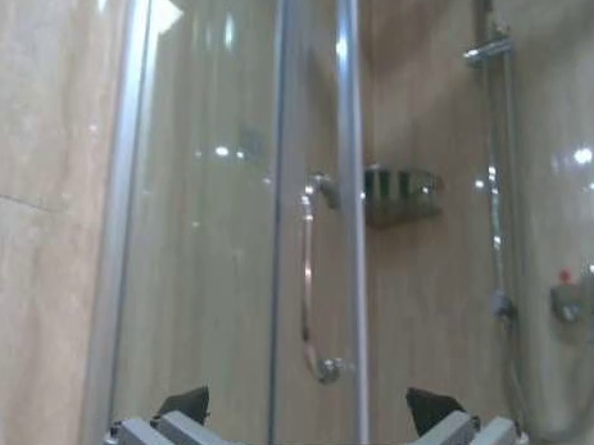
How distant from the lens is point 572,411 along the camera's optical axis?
92.1 cm

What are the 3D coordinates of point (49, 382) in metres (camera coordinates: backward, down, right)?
(-0.619, 0.183, -0.378)

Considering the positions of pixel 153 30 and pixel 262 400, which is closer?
pixel 262 400

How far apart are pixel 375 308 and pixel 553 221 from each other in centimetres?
51.5

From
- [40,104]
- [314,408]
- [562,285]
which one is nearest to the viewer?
[314,408]

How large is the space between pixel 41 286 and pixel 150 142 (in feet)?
0.822

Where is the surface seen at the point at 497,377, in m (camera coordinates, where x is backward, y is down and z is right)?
(-1.040, 0.292, 0.501)

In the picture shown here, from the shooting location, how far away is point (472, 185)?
47.18 inches

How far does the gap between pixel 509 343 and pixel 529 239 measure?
0.203 meters

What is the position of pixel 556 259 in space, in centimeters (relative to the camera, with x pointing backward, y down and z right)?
(-101.5, 6.8, 62.3)

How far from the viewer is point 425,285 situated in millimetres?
1233

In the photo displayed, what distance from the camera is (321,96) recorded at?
0.484 meters

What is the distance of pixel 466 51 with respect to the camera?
1.288m

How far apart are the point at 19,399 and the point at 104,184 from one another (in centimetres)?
29.2

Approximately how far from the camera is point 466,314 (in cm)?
113.1

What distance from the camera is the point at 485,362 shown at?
106.8 centimetres

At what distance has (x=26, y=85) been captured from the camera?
66.6 cm

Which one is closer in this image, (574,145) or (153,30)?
(153,30)

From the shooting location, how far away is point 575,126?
3.449 feet

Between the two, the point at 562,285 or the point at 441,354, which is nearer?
the point at 562,285

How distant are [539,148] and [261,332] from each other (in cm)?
95.3

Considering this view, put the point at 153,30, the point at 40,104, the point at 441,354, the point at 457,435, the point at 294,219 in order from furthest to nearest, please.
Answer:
the point at 441,354
the point at 153,30
the point at 40,104
the point at 294,219
the point at 457,435

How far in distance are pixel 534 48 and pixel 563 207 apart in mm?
343
